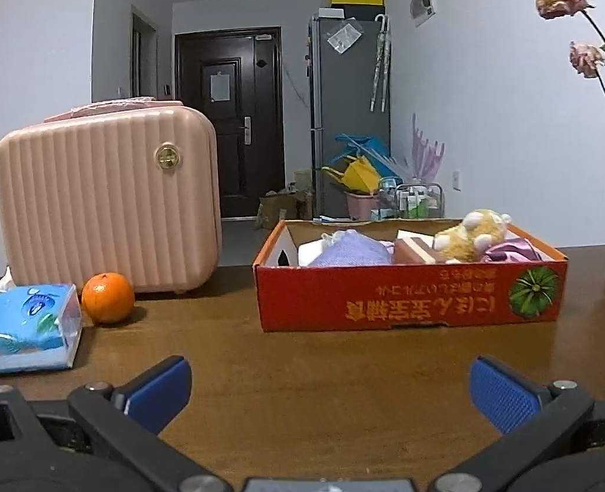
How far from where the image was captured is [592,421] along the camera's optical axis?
7.5 cm

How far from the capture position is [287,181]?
4.88 m

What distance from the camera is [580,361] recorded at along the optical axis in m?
0.33

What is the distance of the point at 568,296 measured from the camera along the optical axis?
1.567 ft

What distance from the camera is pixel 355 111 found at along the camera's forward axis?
3002mm

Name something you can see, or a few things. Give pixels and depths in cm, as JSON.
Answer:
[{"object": "pink block", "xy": [410, 250], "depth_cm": 45.6}, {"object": "blue tissue pack", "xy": [12, 329], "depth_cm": 33.7}, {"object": "red cardboard box", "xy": [410, 297], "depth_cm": 41.8}, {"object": "yellow plush toy", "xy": [472, 235], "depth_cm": 48.0}, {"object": "shiny pink cloth", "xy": [510, 250], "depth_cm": 44.3}, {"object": "pink hard case", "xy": [109, 206], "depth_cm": 49.9}]

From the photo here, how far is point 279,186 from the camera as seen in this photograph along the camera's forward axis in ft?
16.05

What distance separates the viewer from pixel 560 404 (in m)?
0.08

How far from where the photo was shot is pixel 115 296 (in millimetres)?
457

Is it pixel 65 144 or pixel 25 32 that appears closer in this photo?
pixel 65 144

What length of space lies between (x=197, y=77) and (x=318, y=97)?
2.16m

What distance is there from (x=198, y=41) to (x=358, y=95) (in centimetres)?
240.3

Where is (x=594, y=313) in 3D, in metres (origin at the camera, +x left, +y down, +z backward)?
(-0.338, 0.078, -0.424)

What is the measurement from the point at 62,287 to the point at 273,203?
3934 millimetres

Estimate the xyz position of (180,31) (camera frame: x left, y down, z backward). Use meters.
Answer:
(1.376, -2.363, -4.311)

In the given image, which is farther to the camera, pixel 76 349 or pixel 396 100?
pixel 396 100

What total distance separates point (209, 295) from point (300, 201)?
12.487ft

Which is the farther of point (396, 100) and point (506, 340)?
point (396, 100)
